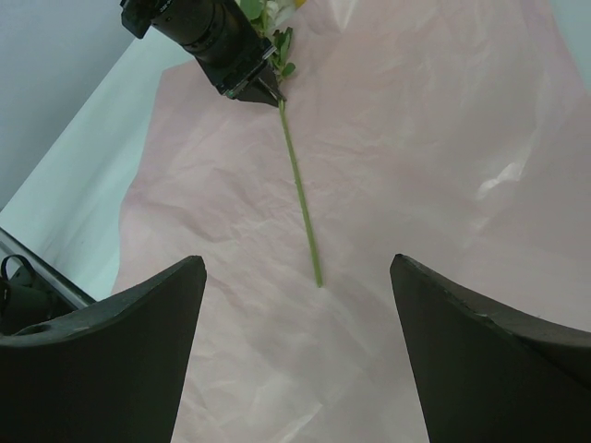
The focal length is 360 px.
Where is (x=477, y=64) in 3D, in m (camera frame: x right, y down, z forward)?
(0.189, -0.162, 0.377)

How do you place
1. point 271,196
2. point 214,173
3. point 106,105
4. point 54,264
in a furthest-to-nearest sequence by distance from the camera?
point 106,105
point 54,264
point 214,173
point 271,196

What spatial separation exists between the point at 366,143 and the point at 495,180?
0.139 meters

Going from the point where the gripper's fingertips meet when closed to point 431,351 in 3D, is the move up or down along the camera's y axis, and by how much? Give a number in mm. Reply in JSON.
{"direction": "down", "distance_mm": 22}

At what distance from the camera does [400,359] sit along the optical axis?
30.1 centimetres

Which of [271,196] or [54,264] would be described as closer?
[271,196]

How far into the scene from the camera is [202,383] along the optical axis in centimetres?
35.0

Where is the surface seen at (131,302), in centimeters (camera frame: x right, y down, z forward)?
(-4.4, 2.2, 9.4)

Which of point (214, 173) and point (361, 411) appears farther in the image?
point (214, 173)

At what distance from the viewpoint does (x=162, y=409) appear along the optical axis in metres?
0.104

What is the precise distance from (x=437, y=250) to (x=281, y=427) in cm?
20.9

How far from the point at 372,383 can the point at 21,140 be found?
719 mm

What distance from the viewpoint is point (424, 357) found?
0.367 ft

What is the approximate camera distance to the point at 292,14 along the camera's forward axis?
1.679ft

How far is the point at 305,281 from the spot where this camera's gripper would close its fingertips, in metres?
0.218

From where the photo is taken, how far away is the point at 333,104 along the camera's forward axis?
44.7 cm

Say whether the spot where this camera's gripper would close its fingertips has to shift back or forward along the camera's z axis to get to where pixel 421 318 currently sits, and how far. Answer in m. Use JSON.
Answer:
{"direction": "back", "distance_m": 0.036}

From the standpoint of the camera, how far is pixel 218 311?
38.0 cm

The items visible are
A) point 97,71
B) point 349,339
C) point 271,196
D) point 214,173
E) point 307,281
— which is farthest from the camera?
point 97,71

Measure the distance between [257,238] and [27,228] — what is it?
424mm

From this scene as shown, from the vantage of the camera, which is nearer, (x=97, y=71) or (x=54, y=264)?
(x=54, y=264)

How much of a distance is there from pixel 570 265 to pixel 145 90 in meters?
0.641

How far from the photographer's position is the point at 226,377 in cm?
34.4

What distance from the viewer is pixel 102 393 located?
0.074 meters

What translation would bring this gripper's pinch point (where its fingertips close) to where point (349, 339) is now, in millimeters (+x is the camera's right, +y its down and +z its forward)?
(47, 92, 173)

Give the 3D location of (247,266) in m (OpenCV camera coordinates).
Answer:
(-0.056, 0.052, 0.392)

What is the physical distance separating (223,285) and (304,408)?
15.1 centimetres
